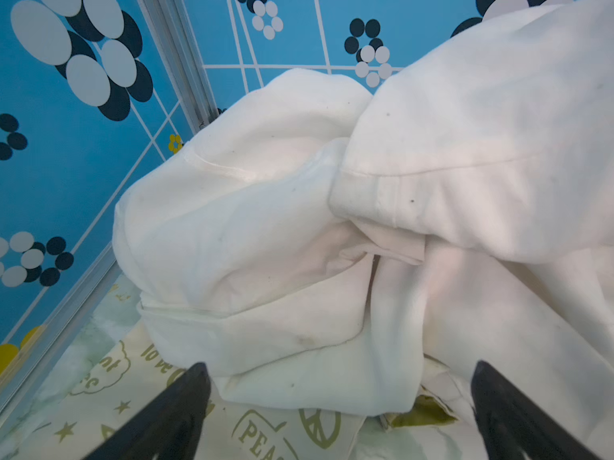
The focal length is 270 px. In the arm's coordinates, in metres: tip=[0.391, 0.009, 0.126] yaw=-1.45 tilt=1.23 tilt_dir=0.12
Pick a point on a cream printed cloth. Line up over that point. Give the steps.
Cream printed cloth: at (254, 441)
Spot straight below the gripper: (332, 426)
Offset right in the picture ≈ -0.050 m
Offset up in the picture ≈ -0.003 m
Picture right, in the arm's axes = (cos(yaw), sin(yaw)) = (cos(-1.45), sin(-1.45)) = (0.121, -0.993)
Picture up, in the arm's axes = (-sin(yaw), cos(yaw)) = (0.993, 0.121)
Move = offset right * picture right + offset up * picture up = -0.050 * (0.121, -0.993) + (-0.003) * (0.993, 0.121) = (-0.009, 0.049) m
New position = tip + move = (0.391, 0.009) + (-0.009, 0.049) = (0.382, 0.058) m
Length of the move = sqrt((-0.009)^2 + 0.049^2) = 0.050 m
Lined up to begin with (within 0.02 m)? 0.050 >= 0.02, so no
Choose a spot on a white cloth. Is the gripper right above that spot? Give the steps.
White cloth: at (526, 148)
Spot straight below the gripper: (332, 426)
Offset right in the picture ≈ 0.067 m
Offset up in the picture ≈ 0.054 m
Picture right, in the arm's axes = (cos(yaw), sin(yaw)) = (cos(-1.45), sin(-1.45)) = (0.121, -0.993)
Picture up, in the arm's axes = (-sin(yaw), cos(yaw)) = (0.993, 0.121)
Move = offset right * picture right + offset up * picture up = 0.067 * (0.121, -0.993) + 0.054 * (0.993, 0.121) = (0.062, -0.060) m
New position = tip + move = (0.391, 0.009) + (0.062, -0.060) = (0.453, -0.051) m
Length of the move = sqrt(0.062^2 + (-0.060)^2) = 0.086 m
Lined up (within 0.02 m)? 0.086 >= 0.02, so no
